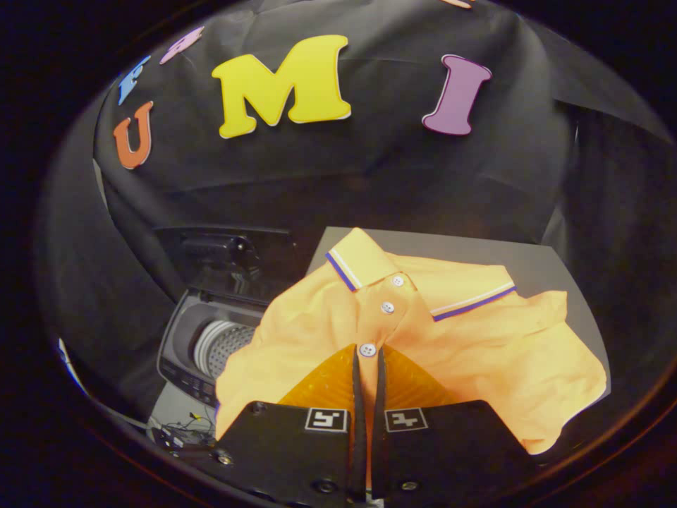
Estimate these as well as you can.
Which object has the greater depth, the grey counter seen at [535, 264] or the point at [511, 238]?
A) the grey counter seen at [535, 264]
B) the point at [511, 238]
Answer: B) the point at [511, 238]
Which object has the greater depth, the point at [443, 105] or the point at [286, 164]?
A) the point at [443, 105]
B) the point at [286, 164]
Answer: B) the point at [286, 164]
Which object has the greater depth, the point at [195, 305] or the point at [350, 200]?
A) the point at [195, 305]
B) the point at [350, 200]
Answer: B) the point at [350, 200]
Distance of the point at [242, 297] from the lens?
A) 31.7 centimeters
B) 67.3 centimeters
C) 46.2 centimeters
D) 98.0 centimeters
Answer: C) 46.2 centimeters
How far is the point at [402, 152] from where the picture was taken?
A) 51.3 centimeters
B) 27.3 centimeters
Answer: A) 51.3 centimeters
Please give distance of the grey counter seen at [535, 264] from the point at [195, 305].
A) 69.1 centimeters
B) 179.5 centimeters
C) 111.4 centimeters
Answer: A) 69.1 centimeters
